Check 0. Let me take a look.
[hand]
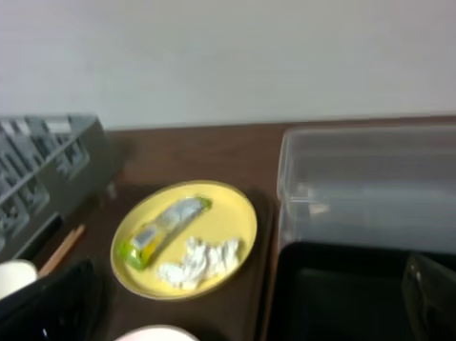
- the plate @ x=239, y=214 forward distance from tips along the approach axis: 286 millimeters
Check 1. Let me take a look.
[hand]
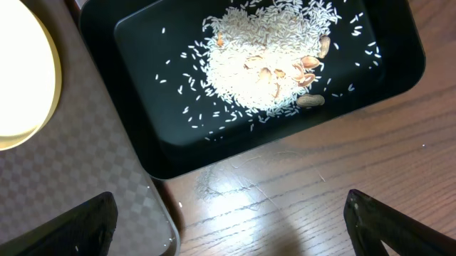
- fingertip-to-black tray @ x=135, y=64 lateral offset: left 101 millimeters
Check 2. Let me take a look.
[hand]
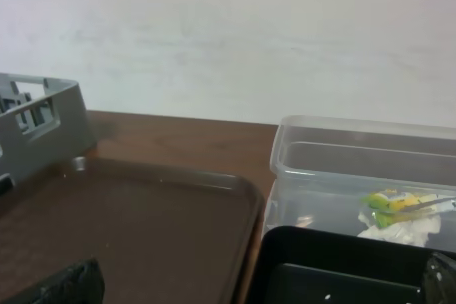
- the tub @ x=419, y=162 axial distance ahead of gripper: 279 millimeters
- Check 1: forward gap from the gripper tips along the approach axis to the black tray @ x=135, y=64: 190 millimeters
